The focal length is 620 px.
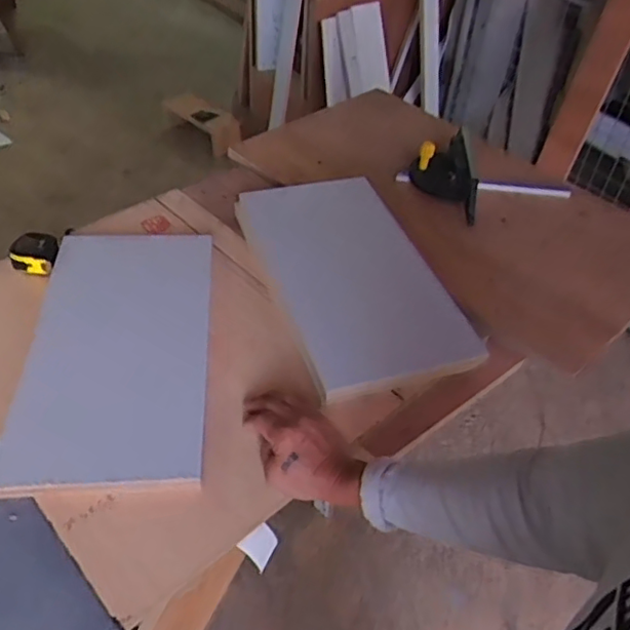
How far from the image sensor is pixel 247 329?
824 millimetres

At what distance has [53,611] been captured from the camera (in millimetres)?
578

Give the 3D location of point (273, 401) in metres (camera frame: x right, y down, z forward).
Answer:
(-0.047, 0.098, 0.695)

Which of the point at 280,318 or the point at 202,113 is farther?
the point at 202,113

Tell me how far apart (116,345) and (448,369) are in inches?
17.31

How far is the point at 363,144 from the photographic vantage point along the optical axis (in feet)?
4.247

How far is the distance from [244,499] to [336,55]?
1.682 meters

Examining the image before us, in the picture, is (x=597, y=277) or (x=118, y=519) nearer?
(x=118, y=519)

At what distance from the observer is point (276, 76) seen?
7.437 feet

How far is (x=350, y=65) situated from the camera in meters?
1.968

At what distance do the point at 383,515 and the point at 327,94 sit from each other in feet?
5.948

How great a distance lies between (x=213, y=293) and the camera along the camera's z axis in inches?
33.95

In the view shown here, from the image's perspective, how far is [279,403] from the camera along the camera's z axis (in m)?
0.690

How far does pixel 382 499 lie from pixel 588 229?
2.095 ft

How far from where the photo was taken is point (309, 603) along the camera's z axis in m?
1.460

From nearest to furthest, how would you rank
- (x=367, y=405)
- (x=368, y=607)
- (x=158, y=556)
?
(x=158, y=556) → (x=367, y=405) → (x=368, y=607)

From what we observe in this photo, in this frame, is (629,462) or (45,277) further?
(45,277)

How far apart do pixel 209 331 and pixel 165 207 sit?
287mm

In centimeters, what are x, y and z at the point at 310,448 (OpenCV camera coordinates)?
(-0.5, 14.1, 64.7)

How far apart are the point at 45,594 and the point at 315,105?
189.1cm

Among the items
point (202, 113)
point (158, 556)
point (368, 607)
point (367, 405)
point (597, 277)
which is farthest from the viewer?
point (202, 113)

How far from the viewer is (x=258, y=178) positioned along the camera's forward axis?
109.4cm

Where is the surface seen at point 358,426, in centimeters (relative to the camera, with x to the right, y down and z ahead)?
(5.2, 13.3, 73.5)
